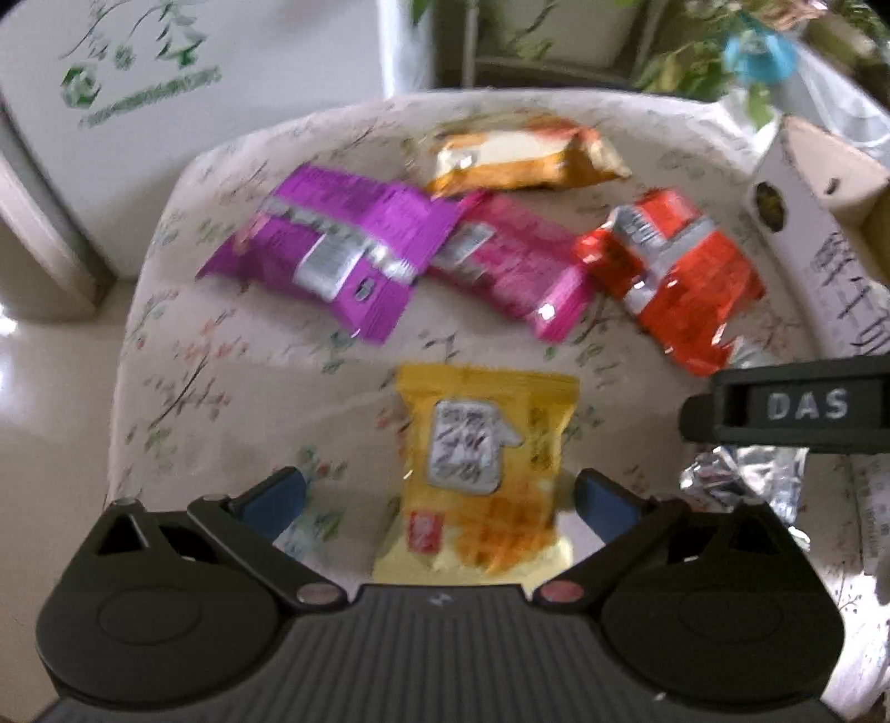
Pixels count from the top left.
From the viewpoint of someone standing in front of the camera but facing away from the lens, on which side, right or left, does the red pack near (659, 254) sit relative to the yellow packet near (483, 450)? Right
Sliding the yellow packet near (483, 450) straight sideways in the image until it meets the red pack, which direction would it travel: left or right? Right
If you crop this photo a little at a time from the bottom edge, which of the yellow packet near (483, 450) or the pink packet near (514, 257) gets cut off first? The yellow packet
